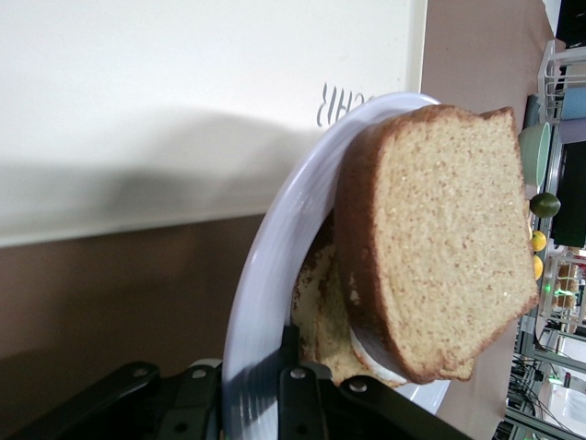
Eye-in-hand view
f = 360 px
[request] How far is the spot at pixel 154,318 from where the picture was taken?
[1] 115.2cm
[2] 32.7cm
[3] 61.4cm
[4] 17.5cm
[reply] 4
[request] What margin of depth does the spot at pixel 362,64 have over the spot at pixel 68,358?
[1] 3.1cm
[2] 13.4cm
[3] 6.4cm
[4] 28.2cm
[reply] 2
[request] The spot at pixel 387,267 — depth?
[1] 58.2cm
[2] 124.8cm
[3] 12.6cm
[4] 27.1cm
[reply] 3
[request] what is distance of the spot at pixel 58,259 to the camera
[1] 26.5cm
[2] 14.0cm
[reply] 2
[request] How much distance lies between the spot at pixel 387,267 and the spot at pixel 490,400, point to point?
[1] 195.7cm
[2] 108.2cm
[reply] 2
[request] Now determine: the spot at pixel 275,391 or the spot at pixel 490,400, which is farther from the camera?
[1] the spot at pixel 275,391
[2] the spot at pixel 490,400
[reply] 2
